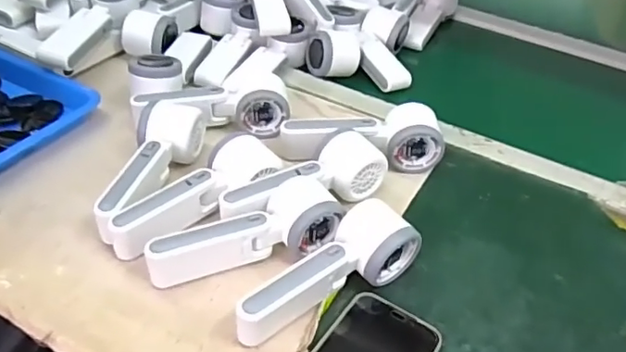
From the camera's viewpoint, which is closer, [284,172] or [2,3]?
[284,172]

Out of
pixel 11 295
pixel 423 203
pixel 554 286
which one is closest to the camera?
pixel 11 295

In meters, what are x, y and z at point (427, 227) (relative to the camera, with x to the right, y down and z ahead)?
(0.110, 0.049, 0.548)

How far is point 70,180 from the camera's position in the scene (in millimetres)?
557

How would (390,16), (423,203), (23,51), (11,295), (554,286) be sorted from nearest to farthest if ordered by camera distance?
(11,295)
(554,286)
(423,203)
(23,51)
(390,16)

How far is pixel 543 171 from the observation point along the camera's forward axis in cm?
61.8

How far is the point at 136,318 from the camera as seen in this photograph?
44.9cm

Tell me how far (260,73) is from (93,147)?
0.679 feet

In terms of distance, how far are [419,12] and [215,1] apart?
1.021 ft

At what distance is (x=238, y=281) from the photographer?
484 millimetres

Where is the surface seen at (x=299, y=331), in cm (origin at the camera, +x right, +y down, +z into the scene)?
(-1.1, 12.2, 44.7)

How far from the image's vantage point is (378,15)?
799 millimetres

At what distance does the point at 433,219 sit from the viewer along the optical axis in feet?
1.824

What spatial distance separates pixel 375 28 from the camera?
30.95 inches

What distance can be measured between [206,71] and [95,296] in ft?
1.130

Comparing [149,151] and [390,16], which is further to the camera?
[390,16]

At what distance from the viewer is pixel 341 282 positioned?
474mm

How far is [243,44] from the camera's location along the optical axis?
29.75 inches

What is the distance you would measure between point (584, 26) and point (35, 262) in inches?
64.06

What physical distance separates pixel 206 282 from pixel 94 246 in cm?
10.8

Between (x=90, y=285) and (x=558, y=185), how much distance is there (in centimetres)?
46.9

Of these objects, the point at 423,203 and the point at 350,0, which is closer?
the point at 423,203

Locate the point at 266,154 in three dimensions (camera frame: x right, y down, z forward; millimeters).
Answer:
(-45, -21, 546)
